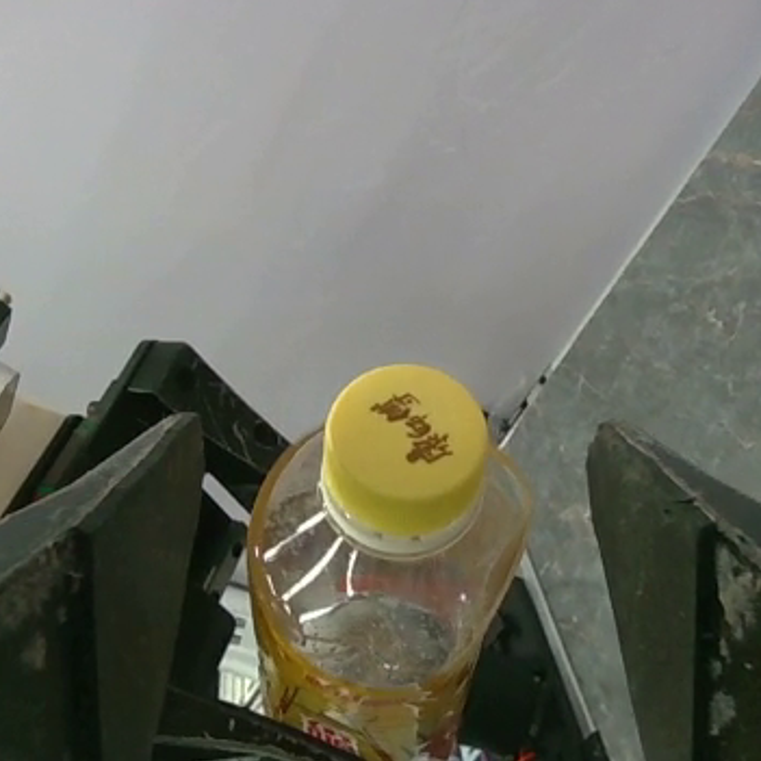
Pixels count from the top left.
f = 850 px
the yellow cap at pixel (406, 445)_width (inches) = 1.1
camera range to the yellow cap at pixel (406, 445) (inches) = 5.9
